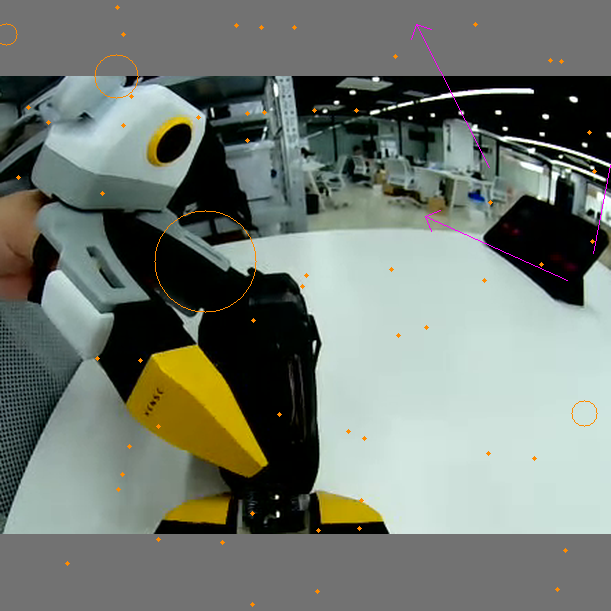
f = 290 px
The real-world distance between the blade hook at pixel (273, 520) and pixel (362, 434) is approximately 7 centimeters.
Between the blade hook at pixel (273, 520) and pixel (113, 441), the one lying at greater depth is pixel (113, 441).
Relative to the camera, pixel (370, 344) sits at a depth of 22 centimeters.
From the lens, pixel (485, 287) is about 31 centimeters away.
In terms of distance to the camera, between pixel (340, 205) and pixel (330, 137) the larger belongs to pixel (330, 137).
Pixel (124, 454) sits 13 centimeters from the camera.
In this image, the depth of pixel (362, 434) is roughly 15 centimeters.
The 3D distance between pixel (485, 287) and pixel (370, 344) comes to 20 centimeters.
